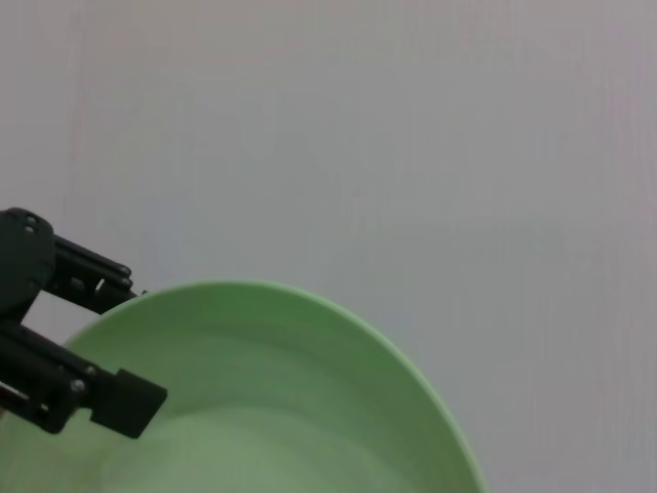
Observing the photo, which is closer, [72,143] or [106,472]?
[106,472]

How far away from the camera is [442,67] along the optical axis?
450mm

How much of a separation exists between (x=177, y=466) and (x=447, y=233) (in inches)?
9.66

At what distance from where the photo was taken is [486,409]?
1.358 ft

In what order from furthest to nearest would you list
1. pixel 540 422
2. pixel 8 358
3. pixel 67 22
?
pixel 67 22, pixel 540 422, pixel 8 358

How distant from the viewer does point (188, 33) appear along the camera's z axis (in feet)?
1.698

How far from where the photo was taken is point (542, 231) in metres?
0.419

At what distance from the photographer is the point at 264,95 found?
490 mm

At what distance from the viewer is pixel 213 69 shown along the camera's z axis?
506 mm

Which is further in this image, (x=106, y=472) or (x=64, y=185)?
(x=64, y=185)

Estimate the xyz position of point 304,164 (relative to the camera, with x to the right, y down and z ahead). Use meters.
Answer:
(-0.024, -0.063, 0.473)

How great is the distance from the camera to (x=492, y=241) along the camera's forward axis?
42.7cm

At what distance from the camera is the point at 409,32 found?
461mm

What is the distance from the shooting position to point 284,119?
1.582 feet

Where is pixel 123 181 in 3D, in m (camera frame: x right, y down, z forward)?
(-0.175, -0.055, 0.517)

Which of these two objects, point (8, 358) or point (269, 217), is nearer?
point (8, 358)

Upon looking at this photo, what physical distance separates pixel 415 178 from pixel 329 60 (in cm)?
11.6

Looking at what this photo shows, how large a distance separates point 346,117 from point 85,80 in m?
0.240

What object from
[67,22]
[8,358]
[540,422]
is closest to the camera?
[8,358]

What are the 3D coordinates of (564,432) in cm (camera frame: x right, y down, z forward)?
(14.5, 11.8, 39.9)

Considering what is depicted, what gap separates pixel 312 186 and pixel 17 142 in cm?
27.0

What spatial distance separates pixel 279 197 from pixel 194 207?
72 millimetres

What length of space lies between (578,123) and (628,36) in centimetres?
6.5
